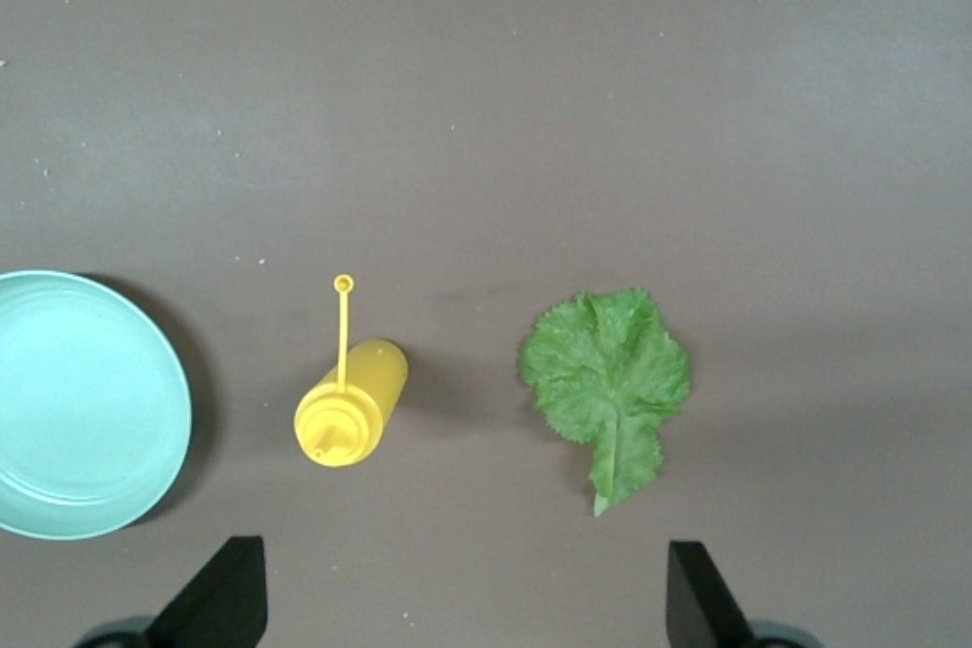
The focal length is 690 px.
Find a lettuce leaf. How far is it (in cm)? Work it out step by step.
Location: (606, 370)
Edge pixels: (567, 302), (659, 467)
Apparent size = sqrt((659 - 567)**2 + (467 - 302)**2) = 189 px
Real size ~ 14.2 cm
Distance = focal length * real size / apparent size = 690 * 14.2 / 189 = 51.8 cm
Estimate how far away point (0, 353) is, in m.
0.496
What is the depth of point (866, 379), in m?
0.510
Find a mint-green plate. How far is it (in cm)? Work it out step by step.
Location: (66, 383)
Edge pixels: (69, 275), (69, 539)
Apparent size = 539 - 275 = 264 px
Real size ~ 19.4 cm
Distance = focal length * real size / apparent size = 690 * 19.4 / 264 = 50.7 cm
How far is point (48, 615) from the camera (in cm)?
53.1
